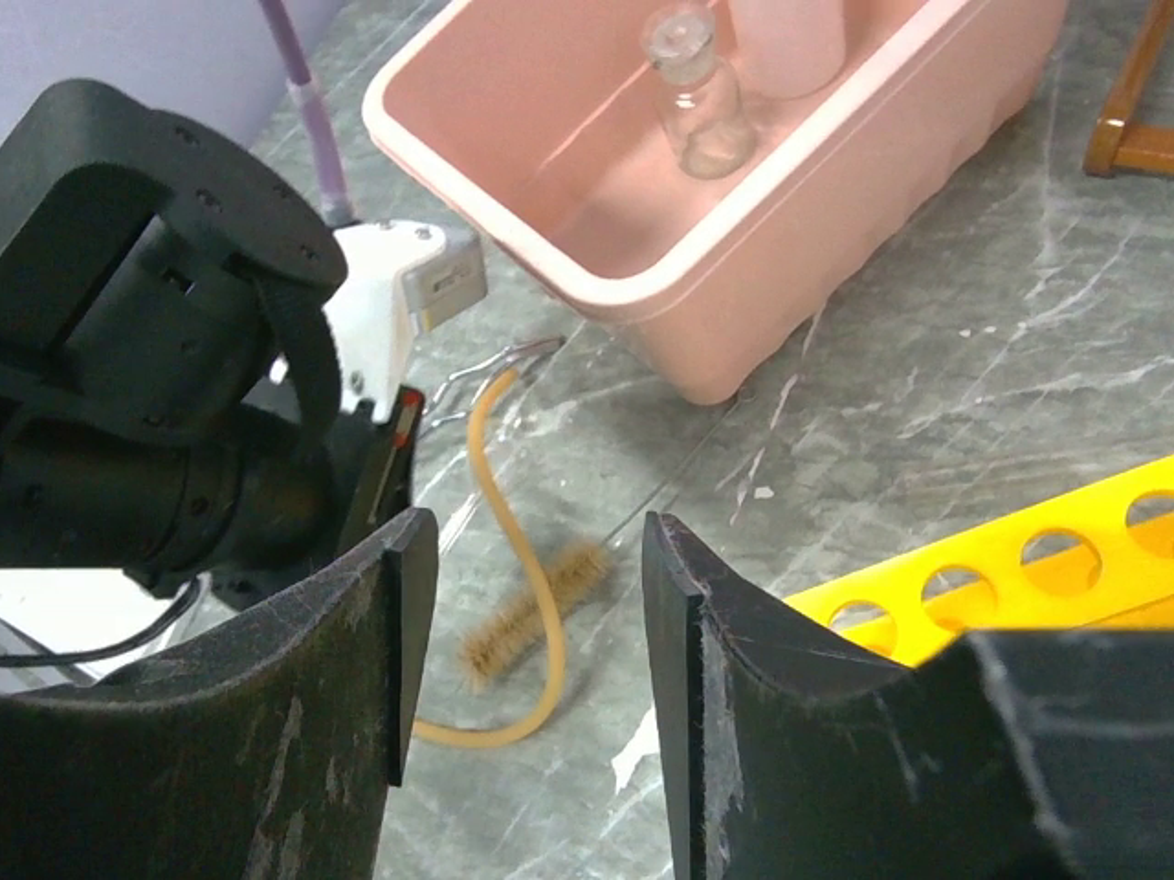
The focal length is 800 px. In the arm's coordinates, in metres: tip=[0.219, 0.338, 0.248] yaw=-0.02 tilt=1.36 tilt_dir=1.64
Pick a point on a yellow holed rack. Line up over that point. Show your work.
Yellow holed rack: at (1099, 532)
Spot straight below the gripper: (763, 710)
Offset right in the image ≈ 0.122 m
Offset up in the image ≈ 0.033 m
Image right, in the arm's axes = (cos(yaw), sin(yaw)) = (cos(-0.02), sin(-0.02)) = (1.000, -0.020)
Image up, in the arm's axes = (-sin(yaw), cos(yaw)) = (0.020, 1.000)
Move = offset right * image right + offset up * image up = 0.122 * (1.000, -0.020) + 0.033 * (0.020, 1.000) = (0.123, 0.031) m
New position = tip + move = (0.219, 0.338) + (0.123, 0.031) = (0.342, 0.369) m
Distance to move = sqrt(0.123^2 + 0.031^2) = 0.127 m
Lined up before the move (within 0.02 m)? 0.127 >= 0.02, so no
